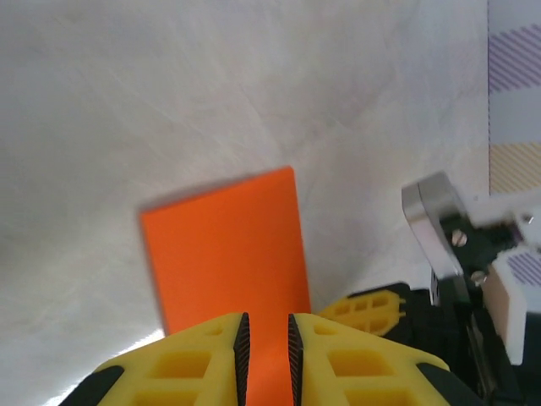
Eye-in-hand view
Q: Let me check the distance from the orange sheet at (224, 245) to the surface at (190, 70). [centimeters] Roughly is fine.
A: 8
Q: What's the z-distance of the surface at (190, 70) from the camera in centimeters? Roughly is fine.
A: 14
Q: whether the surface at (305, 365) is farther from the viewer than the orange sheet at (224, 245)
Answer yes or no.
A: No.
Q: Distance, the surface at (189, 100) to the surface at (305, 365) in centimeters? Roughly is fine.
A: 12
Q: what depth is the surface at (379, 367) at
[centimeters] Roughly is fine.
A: 7
